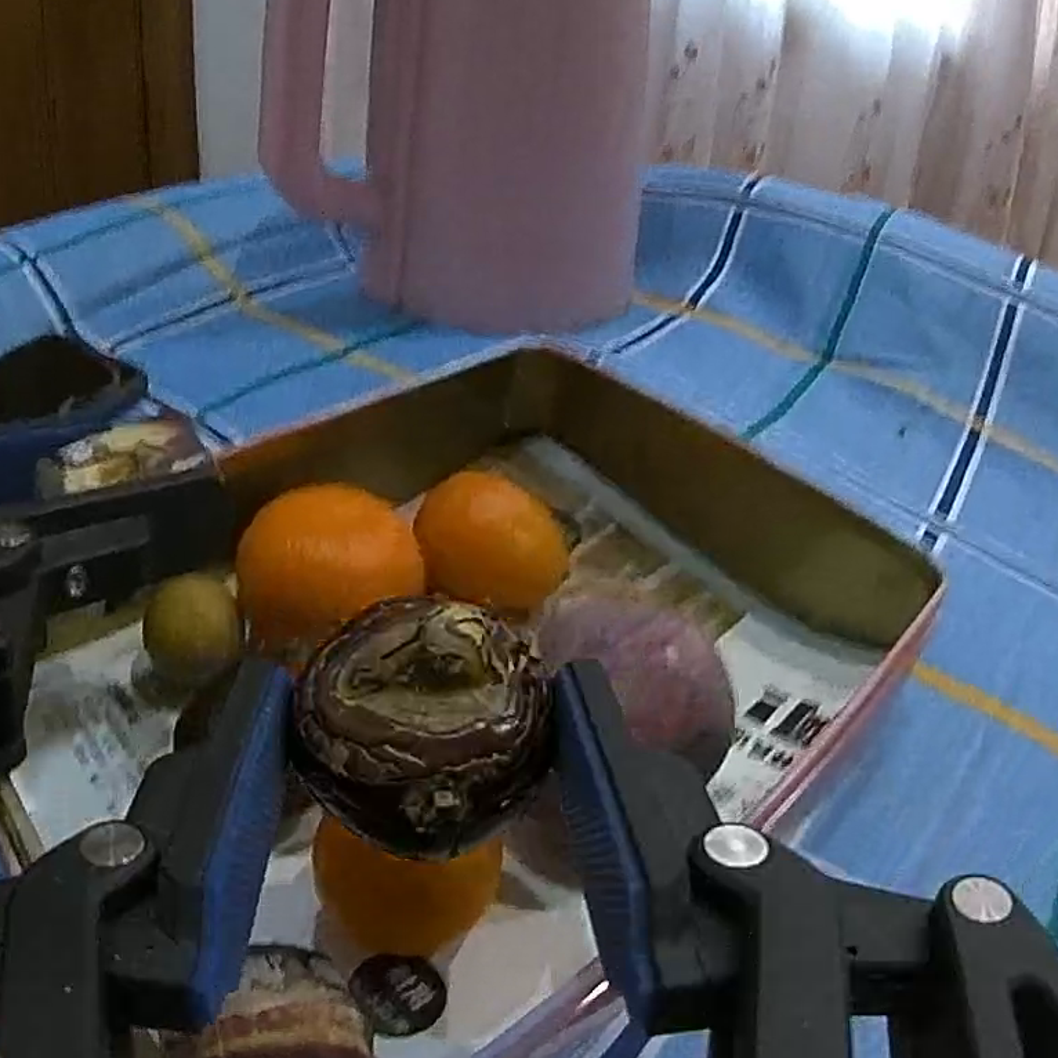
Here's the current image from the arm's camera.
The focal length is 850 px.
- If the round dark brown fruit at column 423, row 731 were laid flat and centered on top of the tall pink jug, would it overhang the edges?
- No
- Which would you need a smaller bag to carry, the round dark brown fruit at column 423, row 731 or the tall pink jug?
- The round dark brown fruit
- If the image is covered over from the bottom upward, is the round dark brown fruit at column 423, row 731 hidden before the tall pink jug?
- Yes
- Sweeping upward from the bottom border of the picture, would the round dark brown fruit at column 423, row 731 be reached after the tall pink jug?
- No
